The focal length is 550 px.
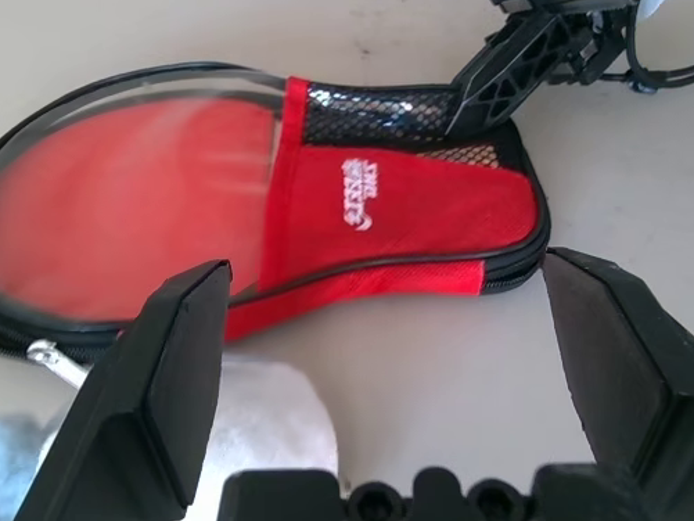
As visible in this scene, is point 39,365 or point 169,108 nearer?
point 39,365

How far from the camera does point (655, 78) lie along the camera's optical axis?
0.301m

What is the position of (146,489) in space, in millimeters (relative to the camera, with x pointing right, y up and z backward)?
(-30, -35, -82)

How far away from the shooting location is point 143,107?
0.325 meters

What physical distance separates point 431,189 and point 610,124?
0.132 meters

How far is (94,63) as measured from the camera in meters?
0.363

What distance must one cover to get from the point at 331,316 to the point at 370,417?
0.159 feet

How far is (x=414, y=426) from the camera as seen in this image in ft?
0.679

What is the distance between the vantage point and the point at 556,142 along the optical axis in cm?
30.6

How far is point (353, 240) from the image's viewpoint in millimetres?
248

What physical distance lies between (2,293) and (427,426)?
0.198 meters

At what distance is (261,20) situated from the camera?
0.394 meters

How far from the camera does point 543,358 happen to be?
0.223 meters

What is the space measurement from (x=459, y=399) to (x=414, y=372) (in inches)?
0.80

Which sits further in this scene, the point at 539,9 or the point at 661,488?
the point at 539,9

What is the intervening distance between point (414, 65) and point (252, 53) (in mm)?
110

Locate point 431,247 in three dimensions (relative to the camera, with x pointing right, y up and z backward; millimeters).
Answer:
(38, 6, -245)

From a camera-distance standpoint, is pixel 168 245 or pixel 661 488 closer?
pixel 661 488

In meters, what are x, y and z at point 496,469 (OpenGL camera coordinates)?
(0.054, -0.075, -0.197)

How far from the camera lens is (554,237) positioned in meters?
0.263

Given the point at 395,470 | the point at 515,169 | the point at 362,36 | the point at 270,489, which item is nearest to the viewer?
the point at 270,489

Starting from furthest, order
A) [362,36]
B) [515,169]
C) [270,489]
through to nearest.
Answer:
1. [362,36]
2. [515,169]
3. [270,489]
